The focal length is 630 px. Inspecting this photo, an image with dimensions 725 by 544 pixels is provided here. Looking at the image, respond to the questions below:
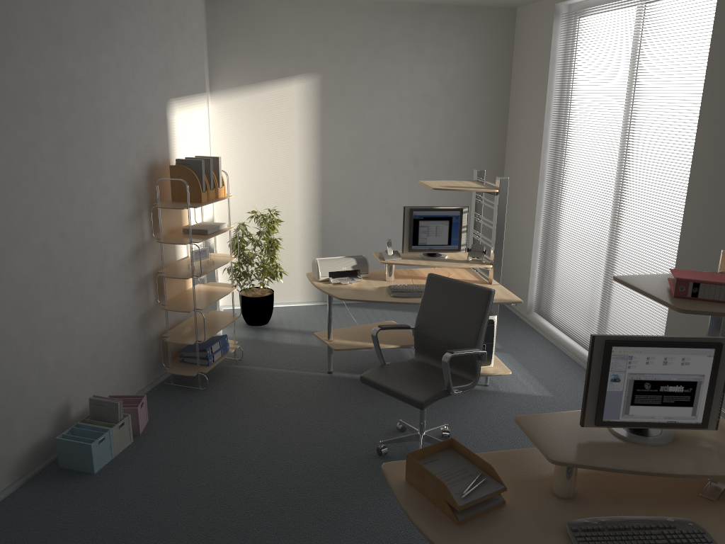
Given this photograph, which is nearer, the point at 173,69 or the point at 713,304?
the point at 713,304

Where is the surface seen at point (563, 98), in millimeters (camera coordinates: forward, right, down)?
(5662, 1817, -1561)

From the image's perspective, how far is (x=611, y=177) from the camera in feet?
16.6

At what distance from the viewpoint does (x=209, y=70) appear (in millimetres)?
5827

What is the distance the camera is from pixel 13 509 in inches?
131

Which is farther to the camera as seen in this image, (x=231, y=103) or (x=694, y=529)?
(x=231, y=103)

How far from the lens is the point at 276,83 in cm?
597

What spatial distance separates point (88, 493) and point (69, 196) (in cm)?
171

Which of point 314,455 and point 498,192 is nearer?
point 314,455

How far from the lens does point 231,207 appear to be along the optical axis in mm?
6204

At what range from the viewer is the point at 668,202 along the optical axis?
166 inches

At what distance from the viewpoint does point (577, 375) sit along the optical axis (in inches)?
199

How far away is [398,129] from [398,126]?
28mm

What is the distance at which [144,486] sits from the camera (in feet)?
11.6

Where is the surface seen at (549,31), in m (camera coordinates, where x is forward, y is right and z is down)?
(5.60, 1.66, -2.14)

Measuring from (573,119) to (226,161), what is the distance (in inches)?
127

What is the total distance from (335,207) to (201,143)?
5.57 feet

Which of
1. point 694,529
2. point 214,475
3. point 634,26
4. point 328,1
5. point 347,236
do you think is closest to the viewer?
point 694,529

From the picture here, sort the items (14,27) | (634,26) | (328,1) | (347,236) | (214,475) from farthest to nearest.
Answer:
1. (347,236)
2. (328,1)
3. (634,26)
4. (214,475)
5. (14,27)

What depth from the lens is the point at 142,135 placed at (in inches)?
172

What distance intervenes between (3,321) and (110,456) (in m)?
1.03

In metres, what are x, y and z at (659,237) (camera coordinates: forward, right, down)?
(4.33, 2.05, -0.24)

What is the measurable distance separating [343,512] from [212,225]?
2412mm
